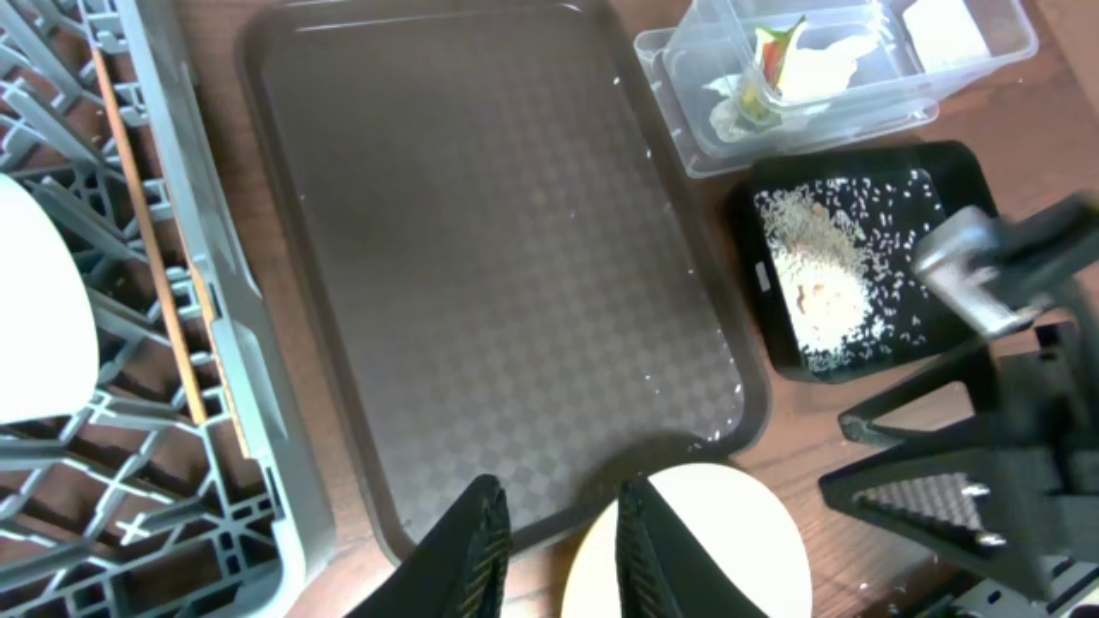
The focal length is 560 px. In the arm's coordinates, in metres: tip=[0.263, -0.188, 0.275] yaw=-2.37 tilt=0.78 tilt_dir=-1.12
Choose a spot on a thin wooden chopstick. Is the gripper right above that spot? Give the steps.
Thin wooden chopstick: at (196, 405)
Going straight down, the gripper lands at: (415, 476)
Gap right in the picture ~ -0.124 m
Gap up in the picture ~ 0.036 m
Picture right, in the arm's axes = (cos(yaw), sin(yaw)) = (cos(-2.37), sin(-2.37)) = (-0.717, -0.697)
Picture up, in the arm's axes = (-sin(yaw), cos(yaw)) = (0.697, -0.717)
Move = gap right * picture right + gap up * picture up = -0.124 * (-0.717, -0.697) + 0.036 * (0.697, -0.717) = (0.114, 0.061) m
Target = tip + move = (0.263, -0.188) + (0.114, 0.061) = (0.377, -0.127) m
Length of the move = sqrt(0.114**2 + 0.061**2) = 0.129 m
Lined up (within 0.02 m)? 0.129 >= 0.02, so no
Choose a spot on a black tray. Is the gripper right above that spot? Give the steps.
Black tray: at (533, 337)
Going straight down, the gripper lands at: (415, 476)
Gap right in the picture ~ 0.074 m
Gap up in the picture ~ 0.096 m
Picture right, in the arm's axes = (cos(yaw), sin(yaw)) = (cos(-2.37), sin(-2.37)) = (-0.717, -0.697)
Picture up, in the arm's axes = (-sin(yaw), cos(yaw)) = (0.697, -0.717)
Move = gap right * picture right + gap up * picture up = 0.074 * (-0.717, -0.697) + 0.096 * (0.697, -0.717) = (0.014, -0.120) m
Target = tip + move = (0.263, -0.188) + (0.014, -0.120) = (0.277, -0.308) m
Length of the move = sqrt(0.014**2 + (-0.120)**2) = 0.121 m
Lined up (within 0.02 m)? 0.121 >= 0.02, so no
